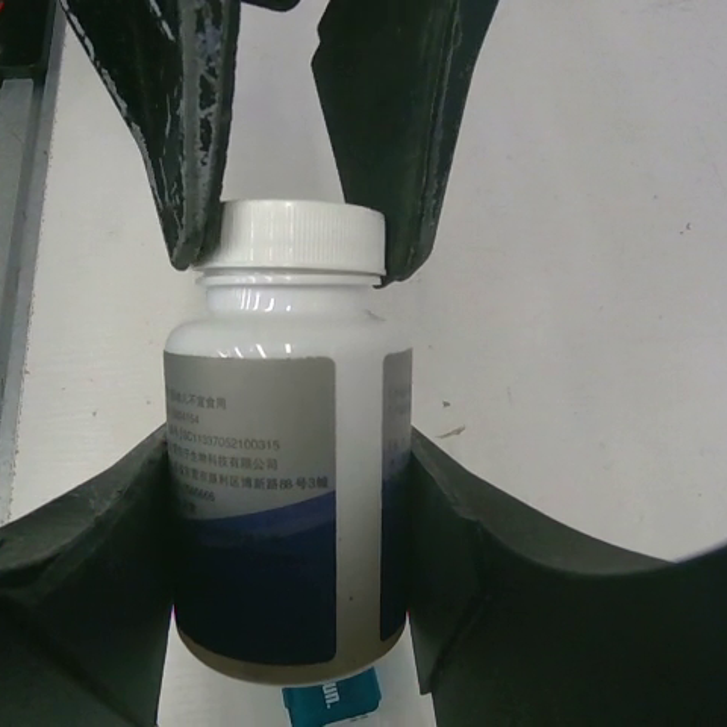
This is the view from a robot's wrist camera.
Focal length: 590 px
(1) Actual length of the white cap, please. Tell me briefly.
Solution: I'd guess 3.0 centimetres.
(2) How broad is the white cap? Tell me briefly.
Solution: Probably around 1.1 centimetres.
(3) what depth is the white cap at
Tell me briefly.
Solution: Around 10.1 centimetres.
